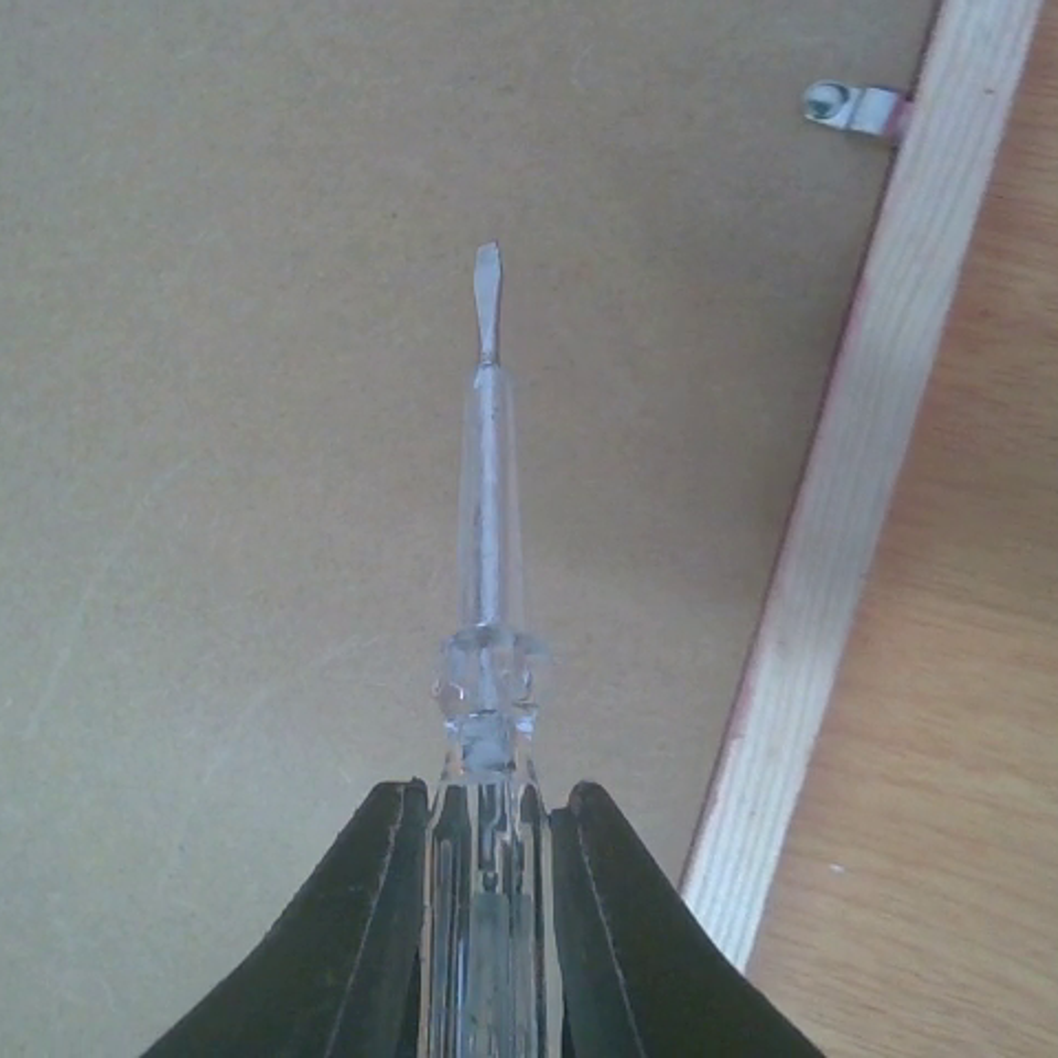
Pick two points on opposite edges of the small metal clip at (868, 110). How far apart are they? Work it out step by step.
Physical size ≈ 1.8 cm
Edge pixels: (806, 95), (904, 119)
Size in pixels = √((904 - 806)² + (119 - 95)²) = 101 px
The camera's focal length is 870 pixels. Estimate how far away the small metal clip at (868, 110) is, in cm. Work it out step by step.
Depth = focal length · physical size / size in pixels = 870 · 1.8 / 101 = 15.5 cm
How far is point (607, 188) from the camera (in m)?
0.171
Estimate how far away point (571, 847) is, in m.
0.074
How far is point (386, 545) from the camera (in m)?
0.185
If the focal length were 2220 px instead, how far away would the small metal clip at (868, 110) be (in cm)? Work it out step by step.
Depth = focal length · physical size / size in pixels = 2220 · 1.8 / 101 = 39.6 cm
